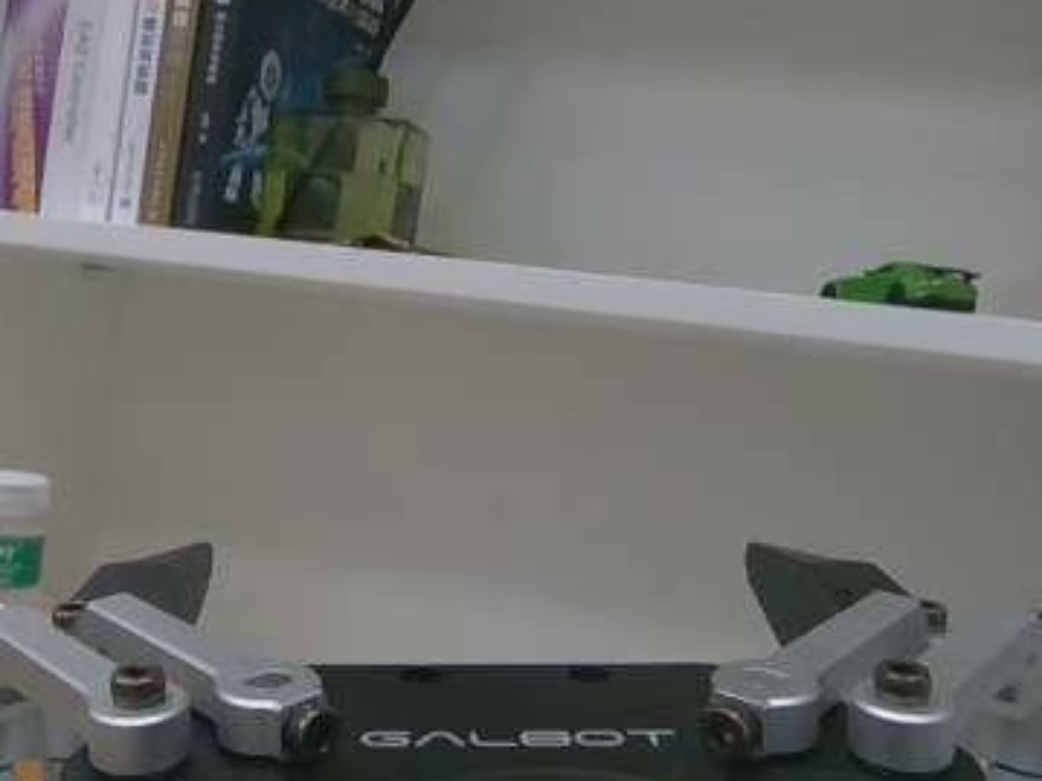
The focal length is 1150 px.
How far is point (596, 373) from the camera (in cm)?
76.8
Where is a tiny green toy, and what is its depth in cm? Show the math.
Pixel: (904, 285)
Edge pixels: (847, 278), (977, 291)
Span in the image = √((977 − 847)² + (291 − 278)²) = 131 px
True span ≈ 5.8 cm
Depth = focal length × true span / span in the image = 1150 × 5.8 / 131 = 50.9 cm
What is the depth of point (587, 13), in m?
0.787
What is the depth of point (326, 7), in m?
0.746
